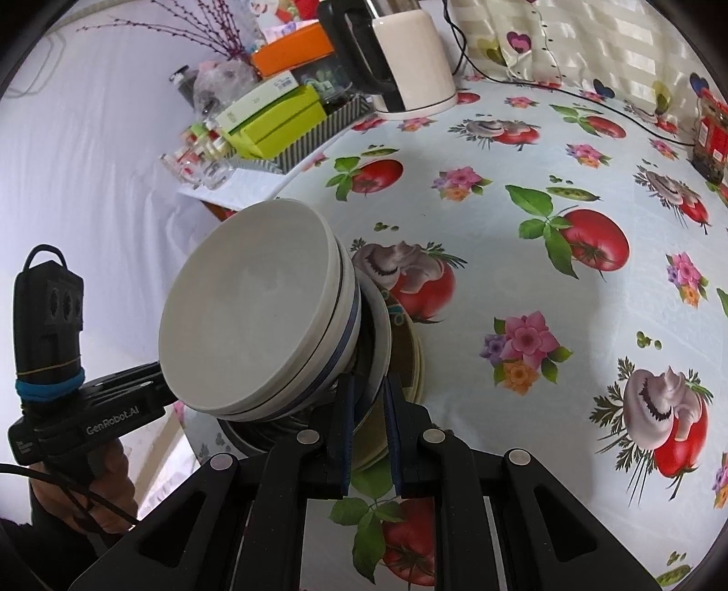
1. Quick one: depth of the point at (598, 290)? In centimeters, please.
14.9
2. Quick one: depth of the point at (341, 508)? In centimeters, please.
15.2
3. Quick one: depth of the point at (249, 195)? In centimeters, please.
42.9
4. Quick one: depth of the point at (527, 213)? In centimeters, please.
20.2
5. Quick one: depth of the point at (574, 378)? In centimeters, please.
13.4
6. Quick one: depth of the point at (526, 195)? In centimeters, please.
21.0
